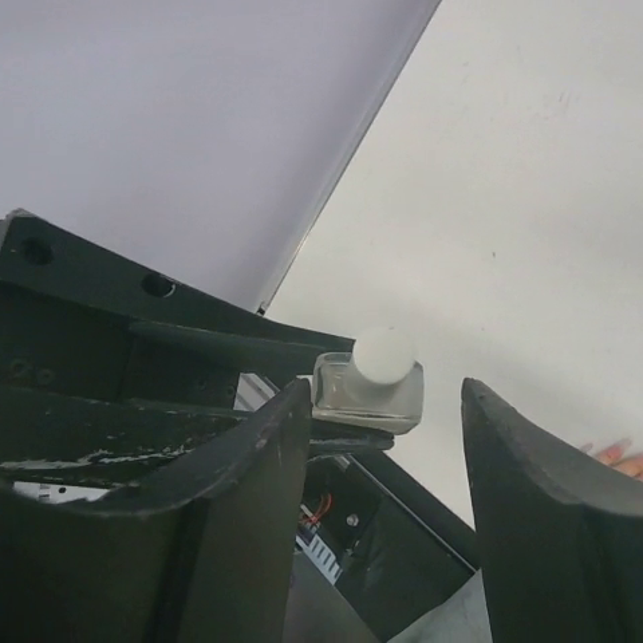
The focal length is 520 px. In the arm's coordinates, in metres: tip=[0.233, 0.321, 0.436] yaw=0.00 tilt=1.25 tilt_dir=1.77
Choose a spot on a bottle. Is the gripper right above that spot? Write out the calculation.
Bottle: at (371, 385)
Spot straight below the gripper: (388, 390)
Offset right in the image ≈ -0.004 m
Offset up in the image ≈ 0.002 m
Image right, in the arm's axes = (cos(yaw), sin(yaw)) = (cos(0.00), sin(0.00)) = (1.000, 0.000)
Image up, in the arm's axes = (-sin(yaw), cos(yaw)) = (0.000, 1.000)
Move = offset right × image right + offset up × image up = -0.004 × (1.000, 0.000) + 0.002 × (0.000, 1.000) = (-0.004, 0.002) m
Target = tip + move = (0.233, 0.321) + (-0.004, 0.002) = (0.229, 0.323) m
Length of the move = √((-0.004)² + 0.002²) = 0.004 m
Lined up (within 0.02 m)? 0.004 < 0.02, so yes
